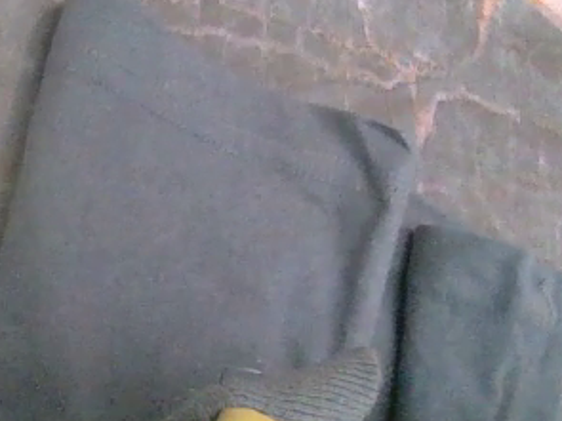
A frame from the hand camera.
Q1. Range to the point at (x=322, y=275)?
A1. 21.5 centimeters.

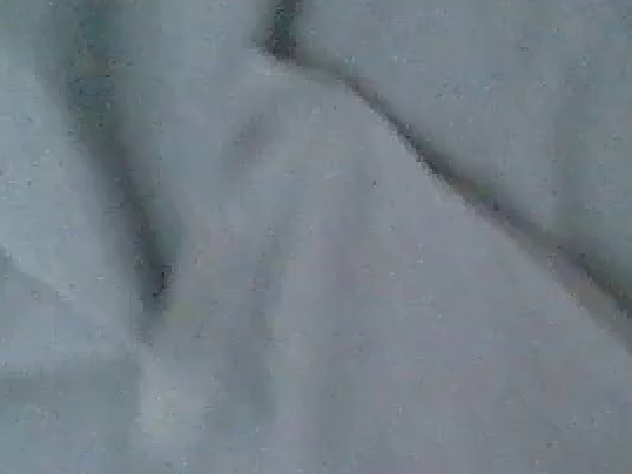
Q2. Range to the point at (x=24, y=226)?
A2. 27.3 centimeters.

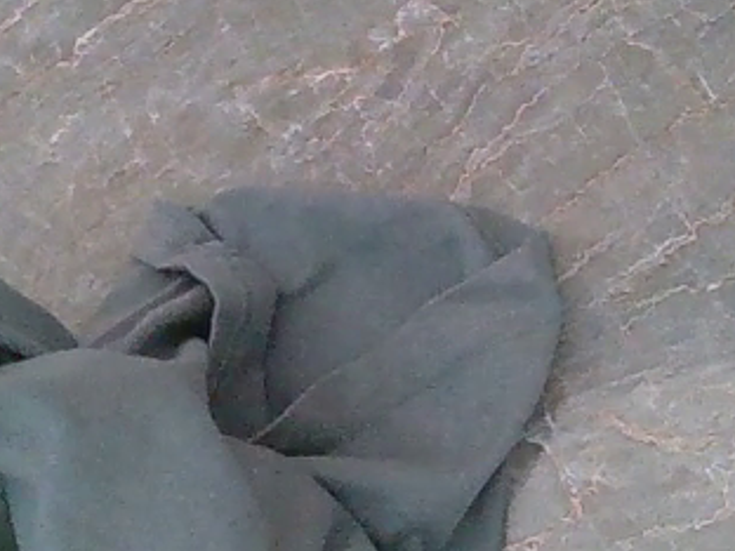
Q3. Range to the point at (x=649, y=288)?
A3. 27.2 centimeters.

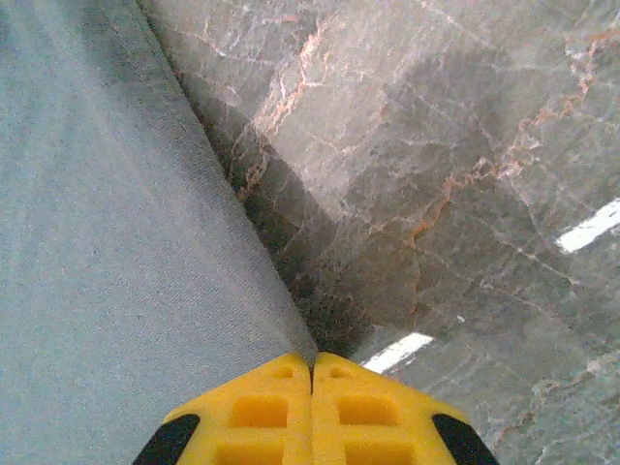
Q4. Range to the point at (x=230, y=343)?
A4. 12.1 centimeters.

